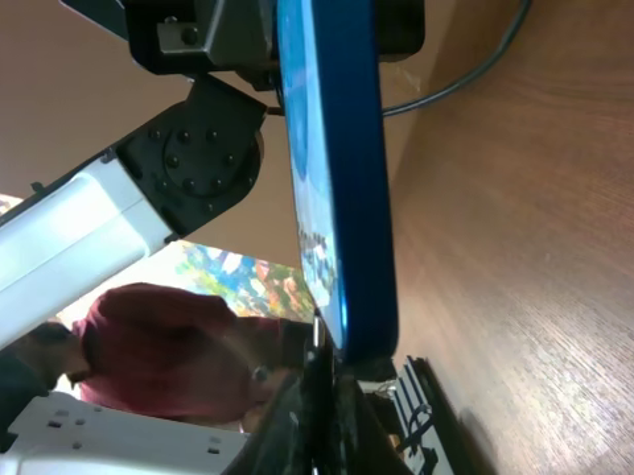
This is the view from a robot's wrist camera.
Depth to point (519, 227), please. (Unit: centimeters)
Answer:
40.5 cm
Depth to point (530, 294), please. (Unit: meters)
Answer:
0.368 m
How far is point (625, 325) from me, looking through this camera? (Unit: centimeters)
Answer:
27.1 cm
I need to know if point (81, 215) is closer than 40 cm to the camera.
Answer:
Yes
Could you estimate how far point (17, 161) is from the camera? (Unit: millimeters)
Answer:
770 mm
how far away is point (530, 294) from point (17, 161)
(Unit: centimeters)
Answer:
84.3 cm
